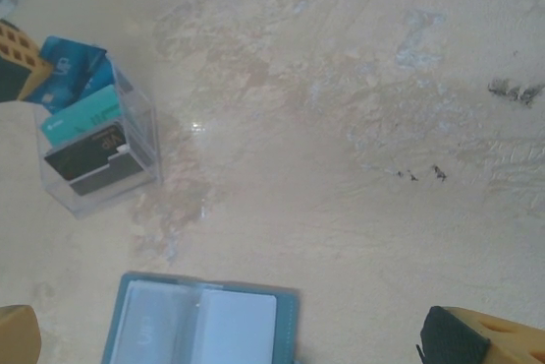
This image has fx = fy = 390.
**Question:** In the camera's image, would moving the pocketed card @ (87, 152) straight to the left head it toward the wallet?
**Answer:** no

**Question:** If this photo were mirrored horizontally, would the wallet appear to the right or left of the pocketed card @ (87, 152)?
**Answer:** left

